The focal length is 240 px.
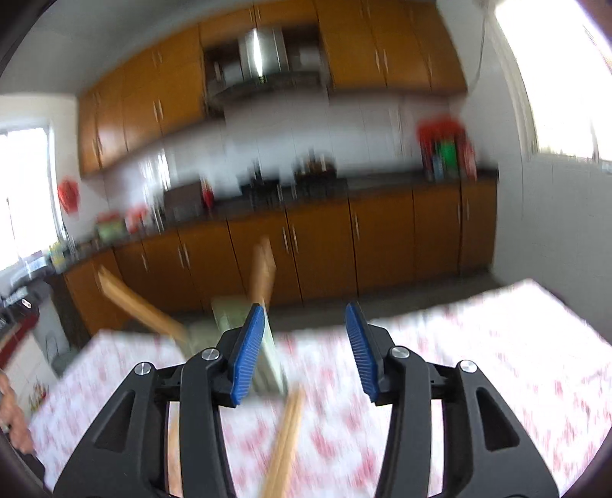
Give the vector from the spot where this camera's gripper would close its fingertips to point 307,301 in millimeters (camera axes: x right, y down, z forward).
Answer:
(11, 307, 1395)

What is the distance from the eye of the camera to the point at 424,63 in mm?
1137

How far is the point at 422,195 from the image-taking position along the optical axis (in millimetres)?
1275

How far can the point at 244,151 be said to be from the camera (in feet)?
5.683

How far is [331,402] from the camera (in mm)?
286

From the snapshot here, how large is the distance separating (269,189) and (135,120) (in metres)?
1.282

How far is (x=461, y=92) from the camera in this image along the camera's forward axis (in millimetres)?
1207

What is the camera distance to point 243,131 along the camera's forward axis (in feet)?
5.512

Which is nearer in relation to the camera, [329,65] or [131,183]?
[329,65]

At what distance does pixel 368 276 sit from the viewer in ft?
4.780

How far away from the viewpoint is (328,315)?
1456 millimetres

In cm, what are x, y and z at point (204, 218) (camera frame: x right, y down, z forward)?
(-66.8, -19.9, 144.8)

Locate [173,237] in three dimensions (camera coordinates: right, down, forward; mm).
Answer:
(-874, -73, 1391)

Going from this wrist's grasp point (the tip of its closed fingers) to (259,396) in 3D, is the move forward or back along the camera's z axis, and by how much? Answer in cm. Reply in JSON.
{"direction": "forward", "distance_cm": 17.0}

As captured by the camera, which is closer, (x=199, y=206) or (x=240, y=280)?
(x=240, y=280)

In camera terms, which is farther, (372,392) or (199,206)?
(199,206)

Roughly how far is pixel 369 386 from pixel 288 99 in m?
1.960

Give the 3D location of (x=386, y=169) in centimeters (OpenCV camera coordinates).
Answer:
(64.9, -63.1, 174.4)

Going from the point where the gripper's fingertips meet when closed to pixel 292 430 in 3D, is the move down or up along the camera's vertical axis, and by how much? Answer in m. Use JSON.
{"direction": "down", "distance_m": 0.205}

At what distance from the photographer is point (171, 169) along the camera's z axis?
1.780 metres

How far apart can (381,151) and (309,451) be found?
1.901m

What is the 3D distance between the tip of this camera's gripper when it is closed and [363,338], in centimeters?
4.8

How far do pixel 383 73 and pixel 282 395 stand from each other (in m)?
1.748

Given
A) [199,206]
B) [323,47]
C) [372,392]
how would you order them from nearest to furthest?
[372,392] → [323,47] → [199,206]

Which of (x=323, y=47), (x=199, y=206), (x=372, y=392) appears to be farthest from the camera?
(x=199, y=206)

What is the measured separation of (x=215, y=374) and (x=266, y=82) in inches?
63.44

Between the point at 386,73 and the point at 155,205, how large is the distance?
212.6 centimetres
